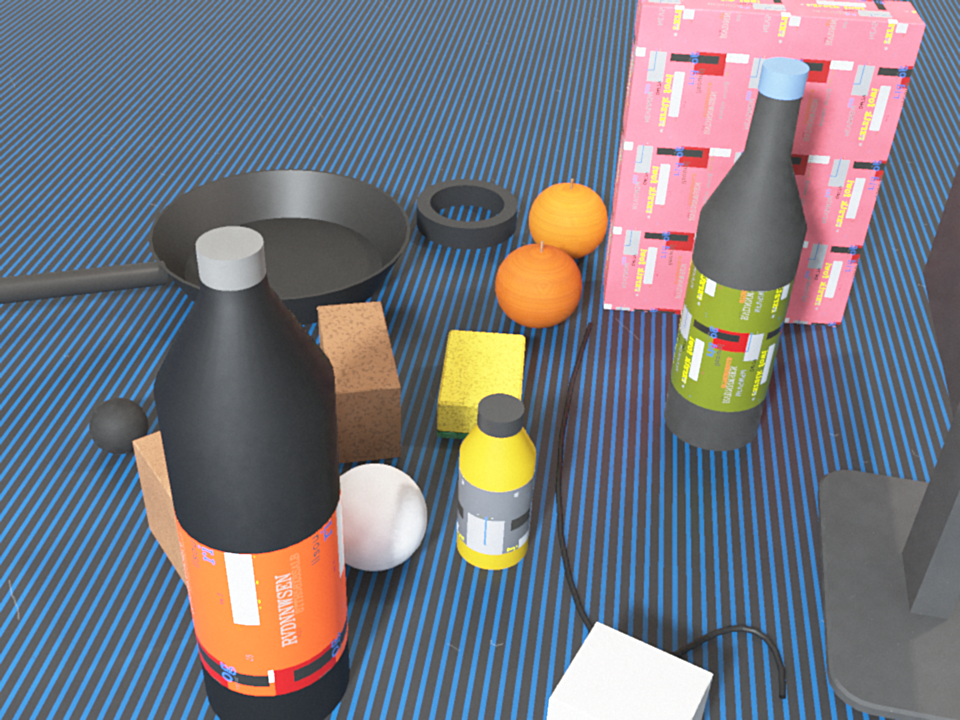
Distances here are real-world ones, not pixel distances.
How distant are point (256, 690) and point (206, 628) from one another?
48 mm

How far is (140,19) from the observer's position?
1.569m

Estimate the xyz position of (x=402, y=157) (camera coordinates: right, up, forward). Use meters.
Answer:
(-0.088, 0.230, 1.257)

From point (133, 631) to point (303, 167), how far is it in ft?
2.126

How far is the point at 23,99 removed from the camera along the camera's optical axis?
1342mm

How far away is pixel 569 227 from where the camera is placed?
1.047m

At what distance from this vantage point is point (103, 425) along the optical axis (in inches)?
32.12

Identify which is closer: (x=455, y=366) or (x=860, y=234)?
(x=455, y=366)

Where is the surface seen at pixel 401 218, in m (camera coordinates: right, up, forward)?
(-0.075, 0.136, 1.063)

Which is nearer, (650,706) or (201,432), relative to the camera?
(201,432)

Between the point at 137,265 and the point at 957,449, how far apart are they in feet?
2.205

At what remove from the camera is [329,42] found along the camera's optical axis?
1.527m

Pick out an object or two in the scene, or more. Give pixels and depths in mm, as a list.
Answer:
- sponge (476, 377): 877 mm

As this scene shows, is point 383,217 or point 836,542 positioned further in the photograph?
point 383,217

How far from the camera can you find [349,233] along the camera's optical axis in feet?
3.643

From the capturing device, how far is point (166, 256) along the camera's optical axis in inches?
40.15

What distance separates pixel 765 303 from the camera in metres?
0.790

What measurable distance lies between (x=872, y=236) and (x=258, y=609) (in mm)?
818
